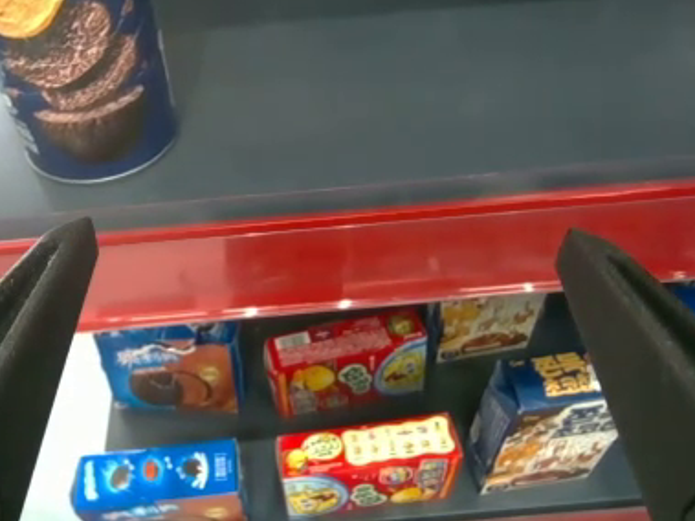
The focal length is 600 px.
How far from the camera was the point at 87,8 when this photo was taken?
0.583ft

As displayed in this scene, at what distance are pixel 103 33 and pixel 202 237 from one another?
0.073 meters

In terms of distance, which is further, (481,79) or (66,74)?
(481,79)

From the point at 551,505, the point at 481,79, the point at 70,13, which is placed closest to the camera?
the point at 70,13

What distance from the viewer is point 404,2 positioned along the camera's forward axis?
12.76 inches

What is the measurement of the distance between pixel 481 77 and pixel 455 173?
69mm

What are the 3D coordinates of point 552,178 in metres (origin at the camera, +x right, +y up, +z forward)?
(0.074, 0.029, 0.230)

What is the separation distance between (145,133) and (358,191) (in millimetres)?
82

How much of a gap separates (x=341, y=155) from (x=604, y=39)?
151 mm

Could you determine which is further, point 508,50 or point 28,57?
point 508,50

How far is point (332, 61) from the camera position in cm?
28.2

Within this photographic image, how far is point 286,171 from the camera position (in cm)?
22.7

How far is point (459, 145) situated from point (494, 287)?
0.056 metres

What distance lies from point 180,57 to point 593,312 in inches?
9.25

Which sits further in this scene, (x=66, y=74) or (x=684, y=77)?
(x=684, y=77)

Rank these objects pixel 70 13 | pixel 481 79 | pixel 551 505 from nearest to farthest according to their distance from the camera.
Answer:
pixel 70 13, pixel 481 79, pixel 551 505

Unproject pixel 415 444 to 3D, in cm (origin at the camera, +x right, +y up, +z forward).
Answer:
(5.2, -14.6, 47.9)

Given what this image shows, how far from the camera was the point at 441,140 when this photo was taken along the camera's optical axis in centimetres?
24.2

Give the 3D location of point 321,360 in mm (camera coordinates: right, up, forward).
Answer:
(-24, -90, 538)

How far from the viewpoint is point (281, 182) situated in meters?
0.222

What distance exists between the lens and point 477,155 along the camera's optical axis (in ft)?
0.775

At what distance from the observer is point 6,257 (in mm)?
202

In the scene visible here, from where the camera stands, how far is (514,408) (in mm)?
448
